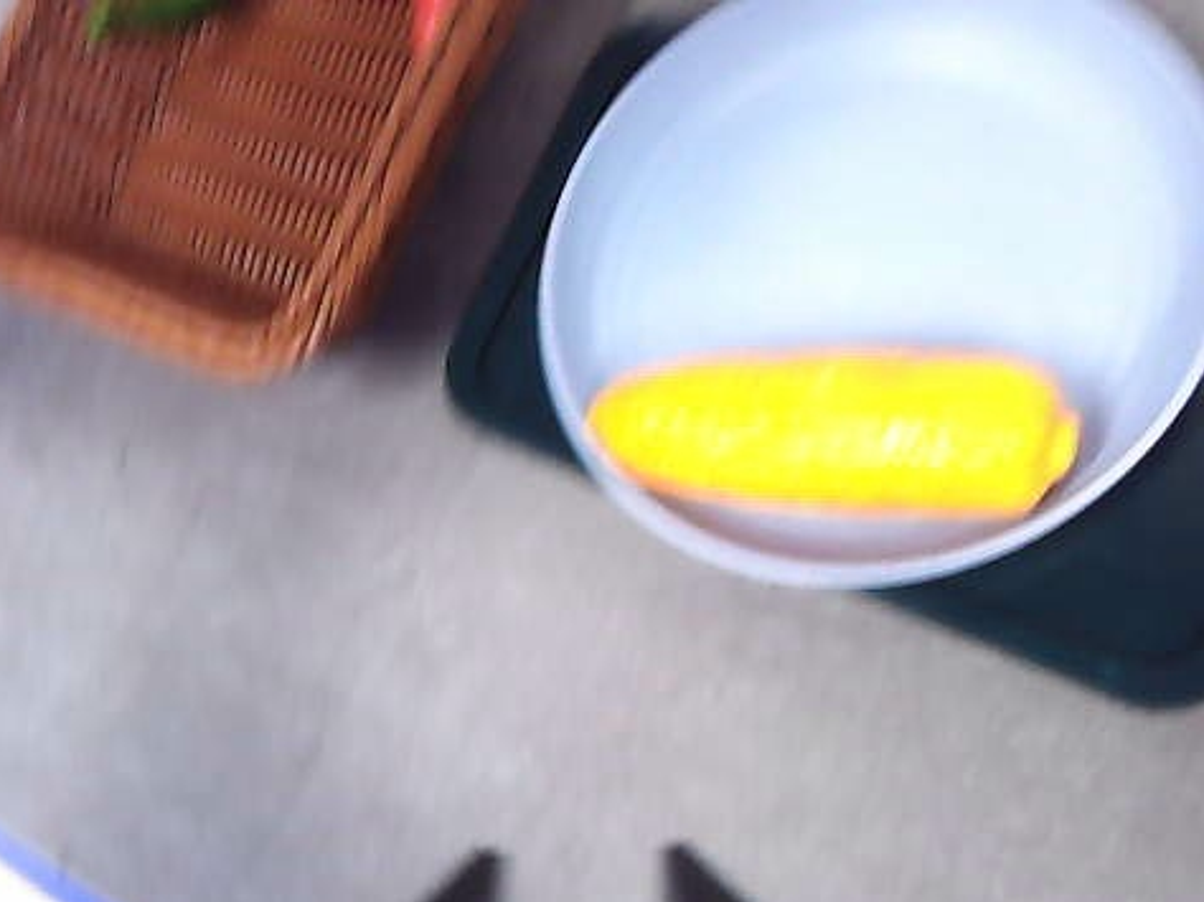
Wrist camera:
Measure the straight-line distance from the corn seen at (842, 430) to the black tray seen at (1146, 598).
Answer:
about 9.7 centimetres
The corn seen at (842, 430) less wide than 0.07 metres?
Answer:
yes
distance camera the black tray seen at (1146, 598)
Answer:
about 31.7 centimetres
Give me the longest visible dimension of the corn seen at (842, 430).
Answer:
about 13.7 centimetres
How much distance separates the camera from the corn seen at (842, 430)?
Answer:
about 31.1 centimetres
